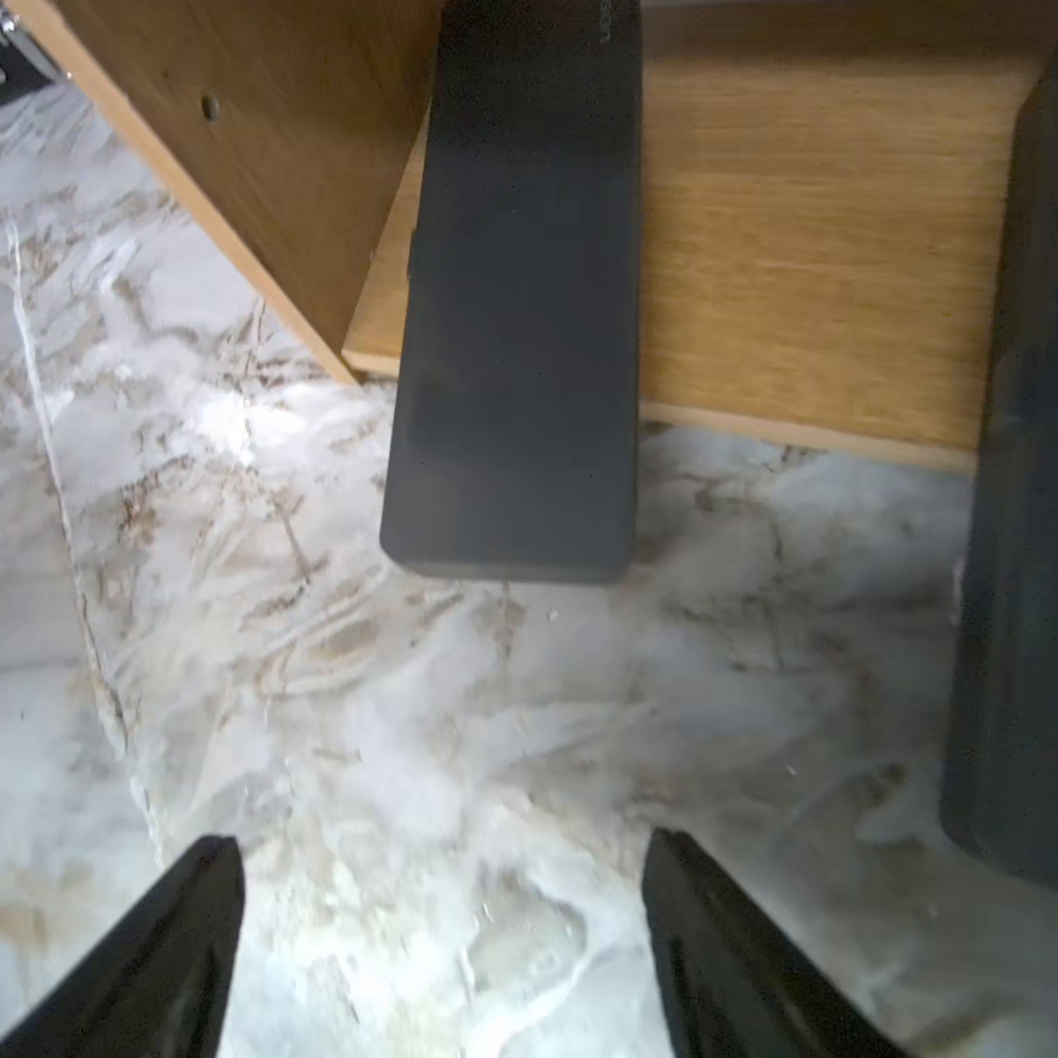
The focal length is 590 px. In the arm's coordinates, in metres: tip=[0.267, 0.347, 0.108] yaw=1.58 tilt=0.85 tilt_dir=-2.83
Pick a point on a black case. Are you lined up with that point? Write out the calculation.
Black case: at (508, 501)
Going straight down, the gripper lands at: (548, 812)
Offset right in the picture ≈ 0.002 m
Offset up in the picture ≈ 0.076 m
Picture right, in the arm's axes = (cos(yaw), sin(yaw)) = (cos(1.58), sin(1.58)) = (-0.009, 1.000)
Picture up, in the arm's axes = (-sin(yaw), cos(yaw)) = (-1.000, -0.009)
Move = offset right × picture right + offset up × picture up = 0.002 × (-0.009, 1.000) + 0.076 × (-1.000, -0.009) = (-0.076, 0.001) m
New position = tip + move = (0.267, 0.347) + (-0.076, 0.001) = (0.191, 0.348) m
Distance to move = √((-0.076)² + 0.001²) = 0.076 m
Lined up (within 0.02 m)? 0.076 ≥ 0.02, so no
